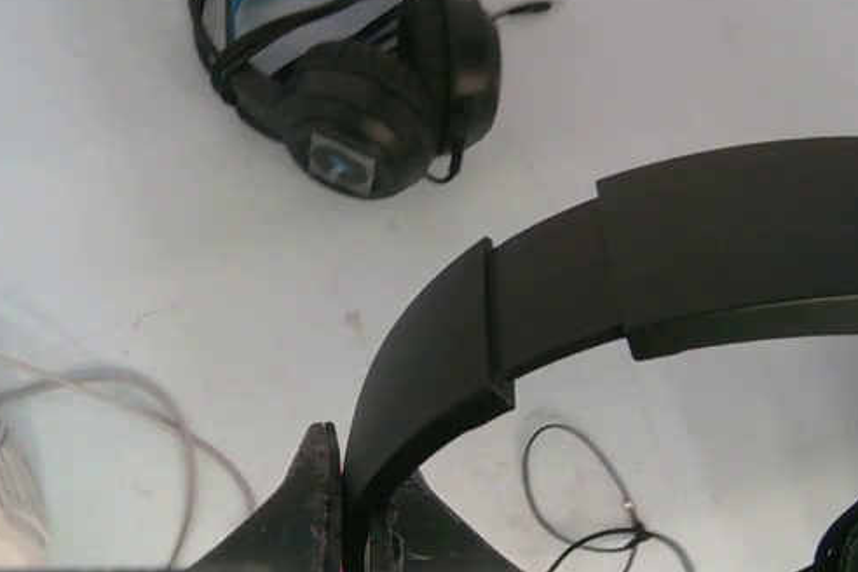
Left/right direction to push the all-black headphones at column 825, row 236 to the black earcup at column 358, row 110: left.
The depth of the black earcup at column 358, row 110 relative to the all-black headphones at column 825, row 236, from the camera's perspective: farther.
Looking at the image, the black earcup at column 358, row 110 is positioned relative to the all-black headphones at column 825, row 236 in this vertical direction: up.
